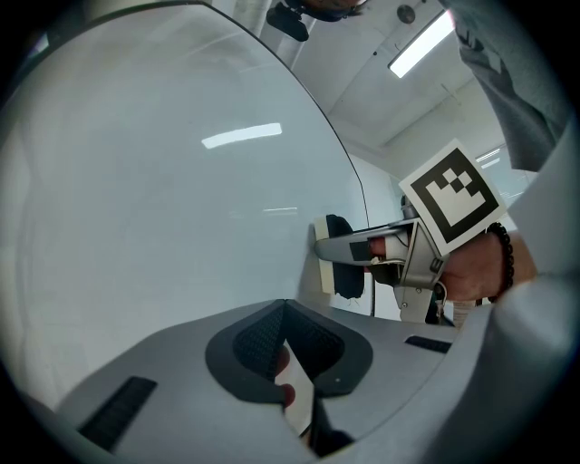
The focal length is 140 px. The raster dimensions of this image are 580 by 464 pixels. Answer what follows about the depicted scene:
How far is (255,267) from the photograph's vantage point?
0.11 meters

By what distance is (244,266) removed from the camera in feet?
0.33

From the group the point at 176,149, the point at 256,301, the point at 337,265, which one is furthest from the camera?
the point at 337,265

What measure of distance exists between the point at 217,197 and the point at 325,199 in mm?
213

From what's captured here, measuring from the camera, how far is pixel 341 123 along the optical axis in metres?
1.94

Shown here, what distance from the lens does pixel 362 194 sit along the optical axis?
902mm

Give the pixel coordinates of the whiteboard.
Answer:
(164, 182)

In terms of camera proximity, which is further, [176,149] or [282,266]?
[282,266]

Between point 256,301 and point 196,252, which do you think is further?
point 256,301

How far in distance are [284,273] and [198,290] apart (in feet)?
0.27

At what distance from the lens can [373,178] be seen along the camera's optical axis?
165.2cm

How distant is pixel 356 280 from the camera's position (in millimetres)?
177

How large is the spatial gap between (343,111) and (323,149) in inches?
95.49

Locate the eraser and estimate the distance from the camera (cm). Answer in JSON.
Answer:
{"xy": [348, 281], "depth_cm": 17.3}

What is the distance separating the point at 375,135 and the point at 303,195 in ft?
10.51

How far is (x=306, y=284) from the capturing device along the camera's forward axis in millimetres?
162

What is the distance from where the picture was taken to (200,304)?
0.07 m

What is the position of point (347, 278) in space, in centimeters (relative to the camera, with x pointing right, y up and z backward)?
(7.9, -6.5, -17.2)

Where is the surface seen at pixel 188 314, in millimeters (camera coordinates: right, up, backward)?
(-59, -49, -62)
